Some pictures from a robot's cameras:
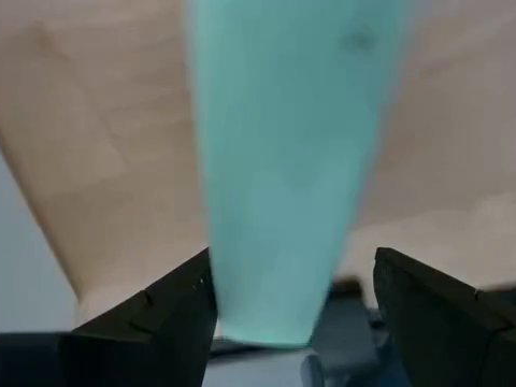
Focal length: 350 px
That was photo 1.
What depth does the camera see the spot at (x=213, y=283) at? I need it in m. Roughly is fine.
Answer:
0.09 m
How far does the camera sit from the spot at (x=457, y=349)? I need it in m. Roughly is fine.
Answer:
0.07 m
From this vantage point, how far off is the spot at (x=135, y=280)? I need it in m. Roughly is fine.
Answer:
0.15 m
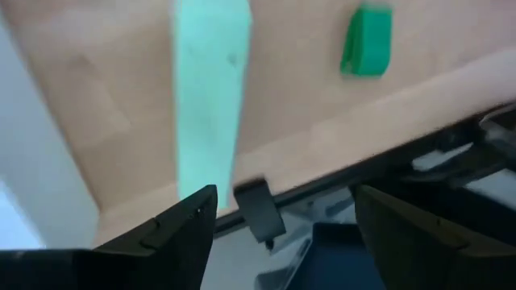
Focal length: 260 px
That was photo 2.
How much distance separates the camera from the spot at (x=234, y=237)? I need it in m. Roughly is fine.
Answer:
0.22 m
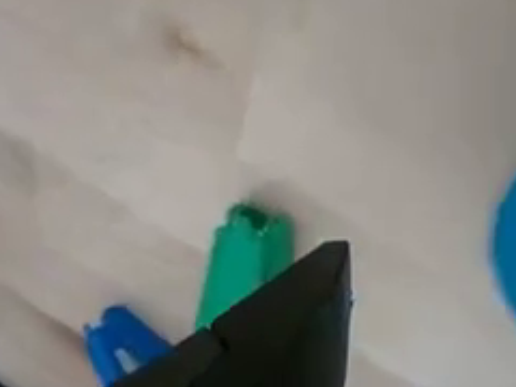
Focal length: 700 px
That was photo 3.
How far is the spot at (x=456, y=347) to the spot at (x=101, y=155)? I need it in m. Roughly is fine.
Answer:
0.13 m
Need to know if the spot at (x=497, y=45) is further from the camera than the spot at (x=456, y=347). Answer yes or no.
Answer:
No
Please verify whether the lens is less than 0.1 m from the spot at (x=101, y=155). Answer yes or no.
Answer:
No
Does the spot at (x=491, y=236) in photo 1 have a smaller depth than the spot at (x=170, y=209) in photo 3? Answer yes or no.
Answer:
Yes
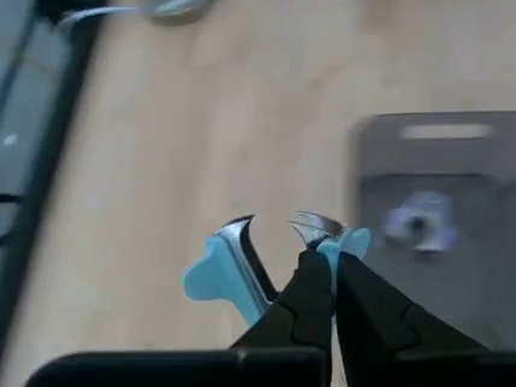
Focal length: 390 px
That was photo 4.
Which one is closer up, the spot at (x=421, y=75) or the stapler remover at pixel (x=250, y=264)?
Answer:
The stapler remover at pixel (x=250, y=264)
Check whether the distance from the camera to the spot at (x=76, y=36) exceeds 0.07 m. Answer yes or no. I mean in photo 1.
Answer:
Yes
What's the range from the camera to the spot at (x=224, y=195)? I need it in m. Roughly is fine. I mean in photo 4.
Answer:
0.37 m
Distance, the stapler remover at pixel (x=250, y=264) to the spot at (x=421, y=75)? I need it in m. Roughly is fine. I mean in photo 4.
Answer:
0.33 m
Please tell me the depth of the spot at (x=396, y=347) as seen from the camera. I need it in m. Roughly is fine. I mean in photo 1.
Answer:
0.09 m
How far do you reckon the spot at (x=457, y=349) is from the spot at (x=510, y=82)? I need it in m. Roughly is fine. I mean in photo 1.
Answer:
0.07 m
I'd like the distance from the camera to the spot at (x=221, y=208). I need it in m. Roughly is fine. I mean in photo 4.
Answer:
0.36 m
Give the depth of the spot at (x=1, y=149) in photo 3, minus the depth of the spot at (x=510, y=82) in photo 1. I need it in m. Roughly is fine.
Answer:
0.19 m
